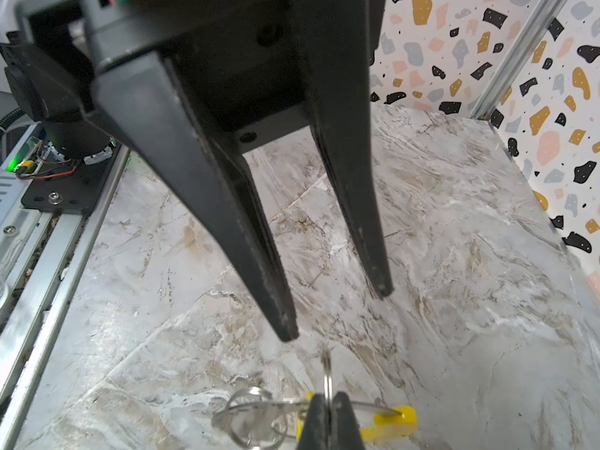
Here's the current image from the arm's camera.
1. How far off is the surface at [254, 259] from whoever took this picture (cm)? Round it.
9 cm
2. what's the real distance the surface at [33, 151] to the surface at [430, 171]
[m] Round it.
0.60 m
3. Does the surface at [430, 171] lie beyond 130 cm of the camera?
no
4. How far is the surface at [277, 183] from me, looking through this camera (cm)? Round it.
49 cm
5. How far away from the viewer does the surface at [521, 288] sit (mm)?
449 mm
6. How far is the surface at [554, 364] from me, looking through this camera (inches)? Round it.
15 in
